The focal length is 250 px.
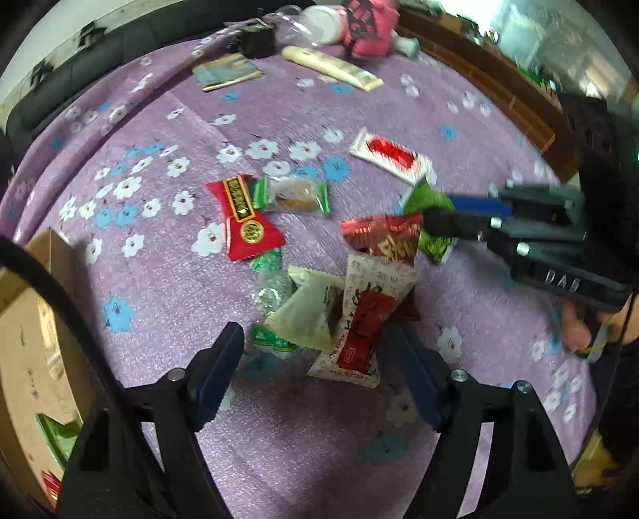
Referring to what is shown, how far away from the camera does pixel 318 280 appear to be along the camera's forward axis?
0.124 metres

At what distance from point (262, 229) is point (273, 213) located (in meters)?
0.021

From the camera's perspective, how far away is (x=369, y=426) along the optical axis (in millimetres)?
116

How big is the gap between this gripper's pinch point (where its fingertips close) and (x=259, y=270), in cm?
4.8

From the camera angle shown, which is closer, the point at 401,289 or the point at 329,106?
the point at 401,289

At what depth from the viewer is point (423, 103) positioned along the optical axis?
9.85 inches

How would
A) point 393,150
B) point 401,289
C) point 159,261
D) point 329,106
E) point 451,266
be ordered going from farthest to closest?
point 329,106 > point 393,150 > point 451,266 > point 159,261 > point 401,289

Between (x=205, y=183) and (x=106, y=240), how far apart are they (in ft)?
0.312

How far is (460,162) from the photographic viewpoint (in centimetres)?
21.1

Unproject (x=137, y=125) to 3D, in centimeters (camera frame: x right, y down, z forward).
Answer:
(-20.9, -16.0, 19.6)

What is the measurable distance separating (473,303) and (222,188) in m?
0.193

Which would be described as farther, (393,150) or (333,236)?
(393,150)

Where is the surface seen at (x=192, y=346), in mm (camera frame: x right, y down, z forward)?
(-72, 48, 124)

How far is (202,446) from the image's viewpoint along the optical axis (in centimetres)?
10.0

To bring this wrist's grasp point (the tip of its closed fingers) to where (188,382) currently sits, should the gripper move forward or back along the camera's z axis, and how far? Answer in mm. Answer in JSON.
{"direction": "back", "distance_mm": 61}

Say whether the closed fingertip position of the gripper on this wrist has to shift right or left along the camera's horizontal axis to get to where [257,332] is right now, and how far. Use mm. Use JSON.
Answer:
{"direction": "left", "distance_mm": 31}

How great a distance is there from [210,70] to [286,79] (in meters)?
0.117

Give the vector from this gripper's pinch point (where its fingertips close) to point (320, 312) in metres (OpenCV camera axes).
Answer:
(0.002, -0.010, -0.011)

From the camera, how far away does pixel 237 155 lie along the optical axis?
18.0cm

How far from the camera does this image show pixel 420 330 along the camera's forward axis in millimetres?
143

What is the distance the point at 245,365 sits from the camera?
0.124m

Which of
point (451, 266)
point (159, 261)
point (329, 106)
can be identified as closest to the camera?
point (159, 261)

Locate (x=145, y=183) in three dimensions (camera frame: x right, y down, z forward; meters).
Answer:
(-0.142, -0.067, 0.160)

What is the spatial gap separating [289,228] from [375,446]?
0.148 meters

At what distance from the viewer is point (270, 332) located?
123mm

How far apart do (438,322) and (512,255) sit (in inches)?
2.73
